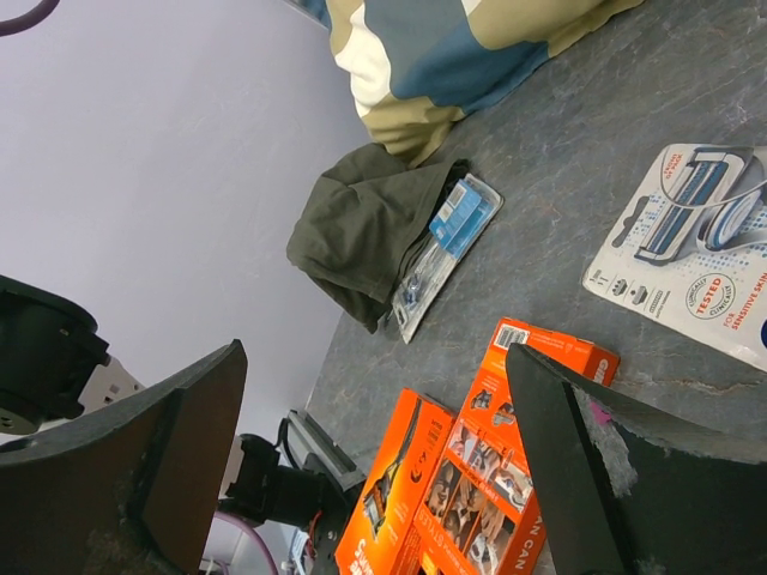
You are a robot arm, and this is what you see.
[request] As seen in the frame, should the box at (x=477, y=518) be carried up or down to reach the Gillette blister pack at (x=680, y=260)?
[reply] up
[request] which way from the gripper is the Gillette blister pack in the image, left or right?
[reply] right
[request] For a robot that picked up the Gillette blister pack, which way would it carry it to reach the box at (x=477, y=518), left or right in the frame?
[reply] left
